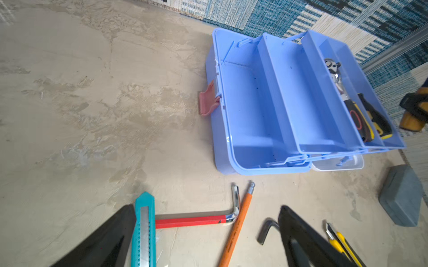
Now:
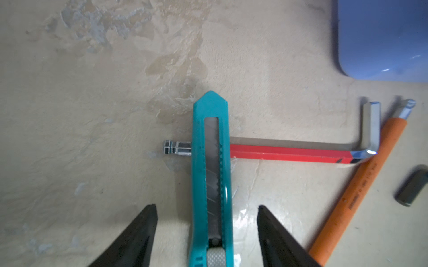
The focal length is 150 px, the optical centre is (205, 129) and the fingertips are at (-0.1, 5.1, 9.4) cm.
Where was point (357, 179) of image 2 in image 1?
[232, 231]
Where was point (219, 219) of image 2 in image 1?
out of view
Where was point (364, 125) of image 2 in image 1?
[233, 198]
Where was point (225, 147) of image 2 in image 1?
[152, 223]
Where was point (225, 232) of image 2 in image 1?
out of view
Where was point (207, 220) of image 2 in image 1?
out of view
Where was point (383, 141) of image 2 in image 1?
[242, 207]
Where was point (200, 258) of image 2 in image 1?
out of view
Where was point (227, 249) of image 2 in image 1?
out of view
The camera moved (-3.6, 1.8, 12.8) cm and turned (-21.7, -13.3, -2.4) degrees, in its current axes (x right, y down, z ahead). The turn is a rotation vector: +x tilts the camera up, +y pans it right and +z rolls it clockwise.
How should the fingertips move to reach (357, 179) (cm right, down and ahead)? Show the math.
In image 1: (232, 231)
Lens distortion: small
Corrected for the turn = (232, 231) rotated by (21.7, 13.3, 2.4) degrees = (260, 167)
Shift in x = 260 - 357 = -97 px
Pixels from centre = 260 - 205 = 55 px
Depth = (focal length · move right - pixels from centre · move ahead) / shift = (150 · (-3.6) - 55 · 12.8) / (-97) = (-540 - 704) / (-97) = -1244 / (-97) = 12.8 cm
Right of the camera ≈ 13.1 cm
Down from the camera ≈ 4.0 cm
Offset = (right, down, depth) - fingertips = (13.1, 4.0, 12.8) - (-0.1, 5.1, 9.4) = (13.2, -1.1, 3.4) cm
Would closing now pinch that exact spot? no
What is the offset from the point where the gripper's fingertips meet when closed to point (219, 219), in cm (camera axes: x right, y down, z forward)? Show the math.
In image 1: out of view, so can't triangulate
Depth by eye ≈ 10.5 cm
Right of the camera ≈ 1.0 cm
Down from the camera ≈ 6.0 cm
Offset = (right, down, depth) - fingertips = (1.0, 6.0, 10.5) - (-0.1, 5.1, 9.4) = (1.1, 0.9, 1.1) cm
Would closing now pinch that exact spot? maybe
